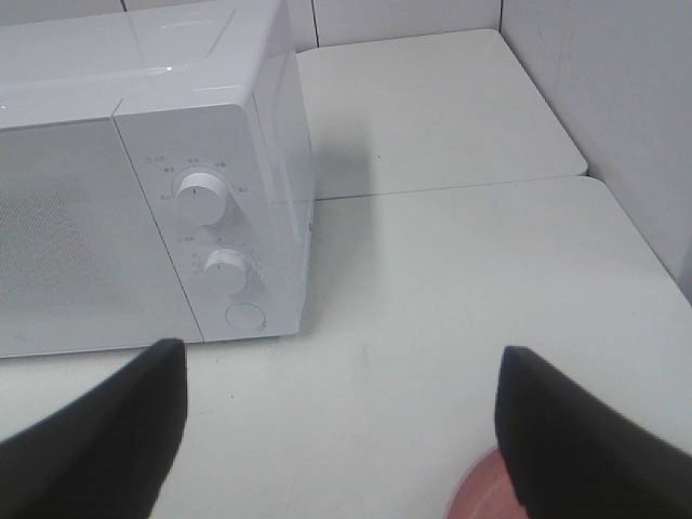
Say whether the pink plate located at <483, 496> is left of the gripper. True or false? False
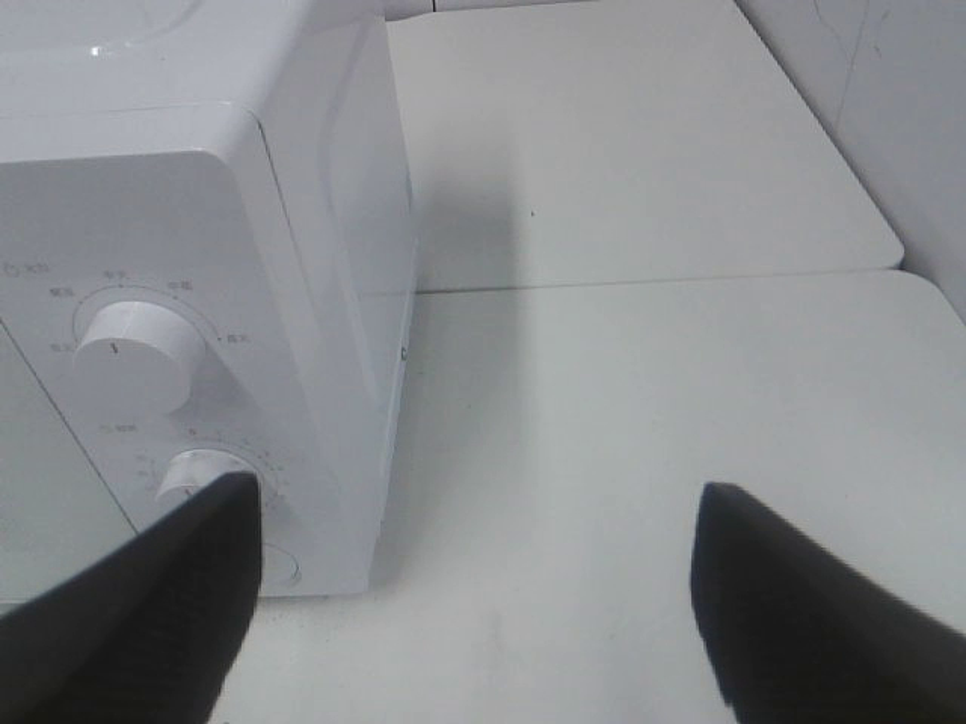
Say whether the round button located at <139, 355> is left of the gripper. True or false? True
